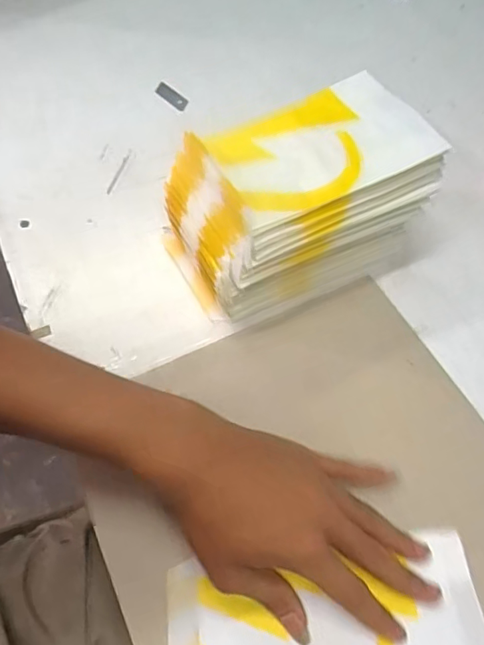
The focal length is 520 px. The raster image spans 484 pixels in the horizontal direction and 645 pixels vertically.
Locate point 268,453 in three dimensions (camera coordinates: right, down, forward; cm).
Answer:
(1.6, 7.9, 31.3)

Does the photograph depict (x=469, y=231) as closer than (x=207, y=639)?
No

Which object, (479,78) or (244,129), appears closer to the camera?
(244,129)

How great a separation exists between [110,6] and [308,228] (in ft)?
1.575

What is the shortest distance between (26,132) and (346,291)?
38.1 centimetres

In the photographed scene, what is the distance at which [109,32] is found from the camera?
24.34 inches

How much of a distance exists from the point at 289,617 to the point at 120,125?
478 mm

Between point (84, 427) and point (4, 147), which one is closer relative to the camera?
point (84, 427)

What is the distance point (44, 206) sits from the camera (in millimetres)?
502

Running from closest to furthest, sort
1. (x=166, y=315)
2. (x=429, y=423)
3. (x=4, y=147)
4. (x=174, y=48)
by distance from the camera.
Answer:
(x=429, y=423), (x=166, y=315), (x=4, y=147), (x=174, y=48)

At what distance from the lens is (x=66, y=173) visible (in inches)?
20.60

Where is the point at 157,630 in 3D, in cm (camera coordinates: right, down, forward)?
(-5.2, 18.8, 31.7)

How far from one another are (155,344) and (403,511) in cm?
22.1

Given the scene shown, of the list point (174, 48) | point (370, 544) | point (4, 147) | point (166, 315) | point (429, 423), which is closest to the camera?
point (370, 544)

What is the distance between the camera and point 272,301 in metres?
0.428

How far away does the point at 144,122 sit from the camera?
545 mm

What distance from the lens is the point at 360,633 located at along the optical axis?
31.1cm

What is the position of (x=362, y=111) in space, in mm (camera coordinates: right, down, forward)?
(94, -165, 404)

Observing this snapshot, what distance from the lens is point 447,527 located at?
347 mm

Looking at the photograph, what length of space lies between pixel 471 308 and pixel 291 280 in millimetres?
154

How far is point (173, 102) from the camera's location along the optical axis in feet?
1.850

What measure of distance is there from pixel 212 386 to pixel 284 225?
133 millimetres

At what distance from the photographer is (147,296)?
0.444 meters
